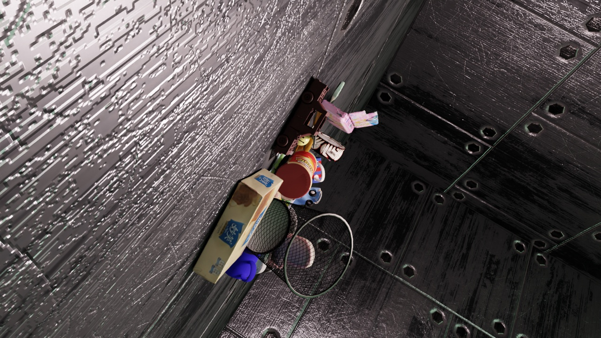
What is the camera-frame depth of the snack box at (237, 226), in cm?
86.5
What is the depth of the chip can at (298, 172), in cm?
108.7
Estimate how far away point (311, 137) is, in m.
1.047
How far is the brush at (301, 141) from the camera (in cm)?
119.2
